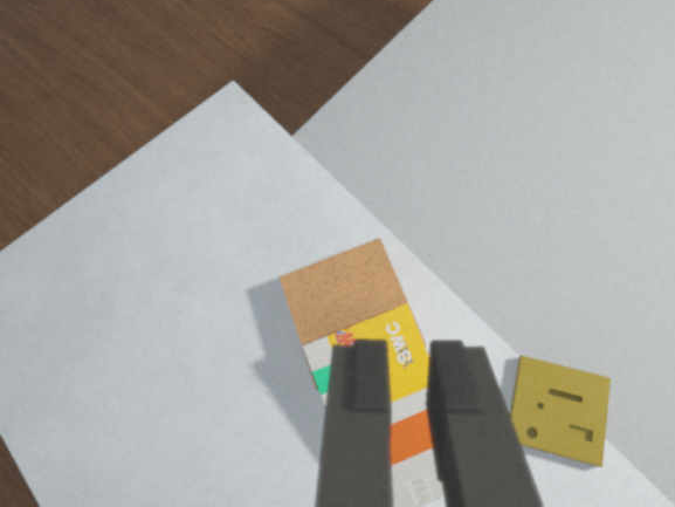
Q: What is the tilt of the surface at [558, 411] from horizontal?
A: About 0°
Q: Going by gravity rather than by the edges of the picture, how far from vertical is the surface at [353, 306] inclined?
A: About 90°
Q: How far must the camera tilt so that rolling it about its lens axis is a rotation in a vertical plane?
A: About 68°
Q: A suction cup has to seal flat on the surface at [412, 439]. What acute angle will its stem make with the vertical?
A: About 15°
